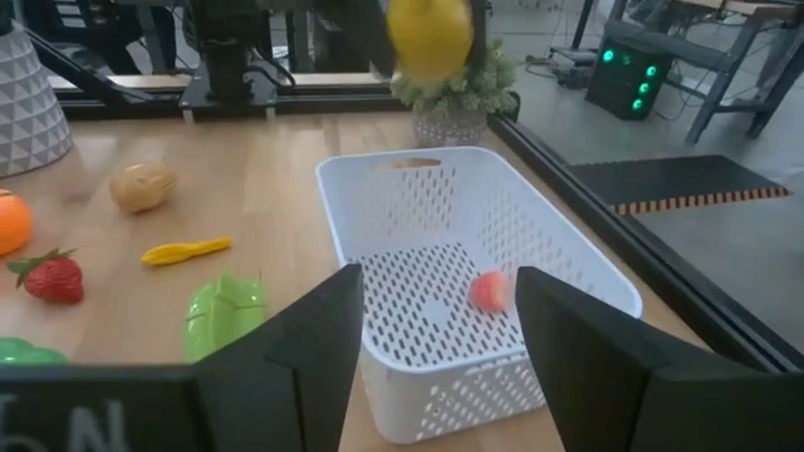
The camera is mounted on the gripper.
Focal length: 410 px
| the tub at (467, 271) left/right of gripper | right |
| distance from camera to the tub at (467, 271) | 13.6 inches |
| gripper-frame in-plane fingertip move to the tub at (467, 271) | 1.8 inches to the right / 4.1 inches down |
